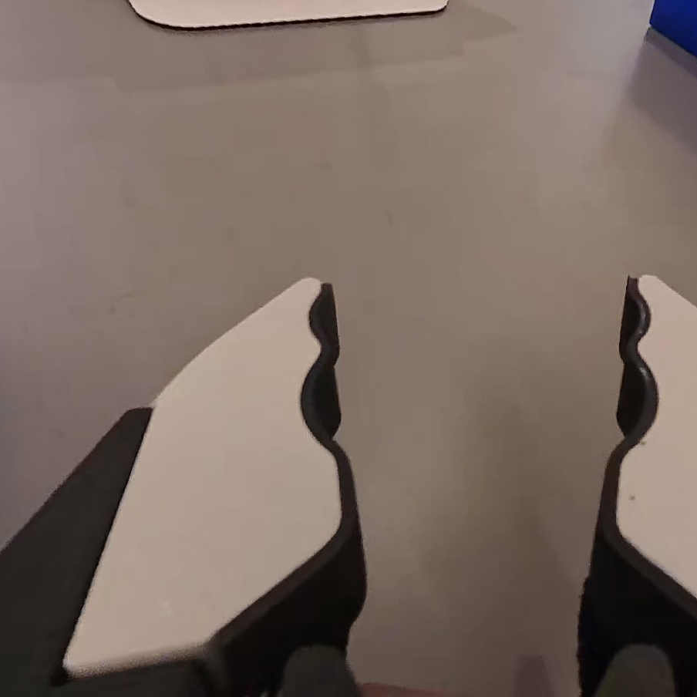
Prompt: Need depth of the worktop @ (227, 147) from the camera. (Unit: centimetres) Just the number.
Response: 33.5

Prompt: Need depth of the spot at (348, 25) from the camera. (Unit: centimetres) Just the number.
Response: 43.8

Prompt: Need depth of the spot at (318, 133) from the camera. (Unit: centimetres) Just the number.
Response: 35.0

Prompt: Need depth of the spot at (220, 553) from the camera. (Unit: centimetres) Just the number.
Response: 7.5

